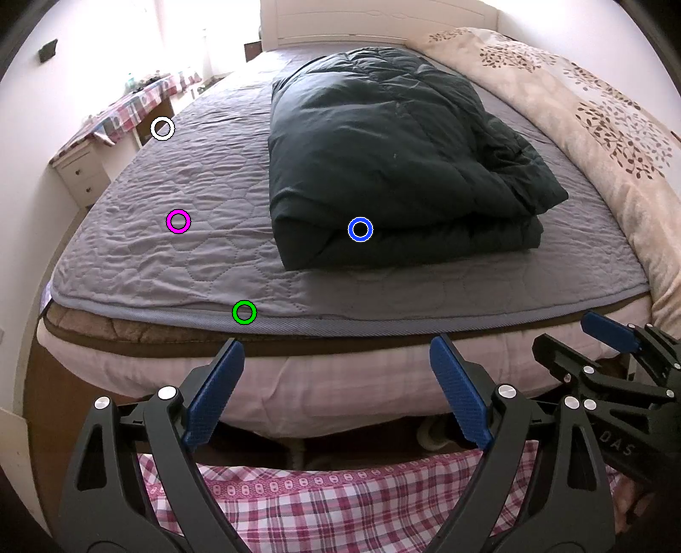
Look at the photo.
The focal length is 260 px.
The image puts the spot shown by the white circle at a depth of 0.497 m.
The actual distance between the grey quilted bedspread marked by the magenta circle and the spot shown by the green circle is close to 0.157 m.
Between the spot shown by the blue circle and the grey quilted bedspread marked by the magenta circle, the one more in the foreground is the spot shown by the blue circle.
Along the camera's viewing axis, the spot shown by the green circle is 0.197 m out.
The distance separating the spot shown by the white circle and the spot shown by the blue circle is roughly 0.681 m.
